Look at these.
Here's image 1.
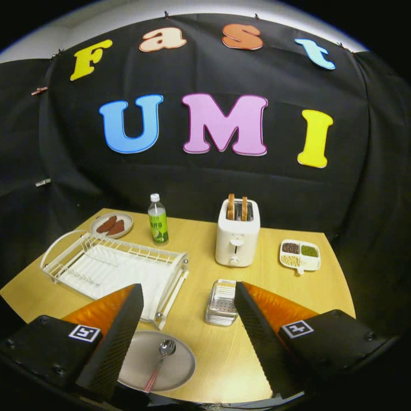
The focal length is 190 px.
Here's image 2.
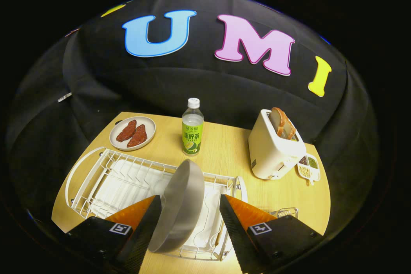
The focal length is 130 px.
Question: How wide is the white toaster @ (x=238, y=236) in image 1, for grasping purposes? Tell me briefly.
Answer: roughly 117 millimetres

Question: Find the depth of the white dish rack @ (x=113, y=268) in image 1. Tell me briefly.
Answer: Looks like 534 millimetres.

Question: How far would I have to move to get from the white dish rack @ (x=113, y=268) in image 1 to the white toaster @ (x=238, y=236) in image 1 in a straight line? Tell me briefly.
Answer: Best guess: 397 millimetres.

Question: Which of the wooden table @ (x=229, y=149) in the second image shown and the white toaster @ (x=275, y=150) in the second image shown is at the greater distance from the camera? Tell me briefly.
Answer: The wooden table lies farther out.

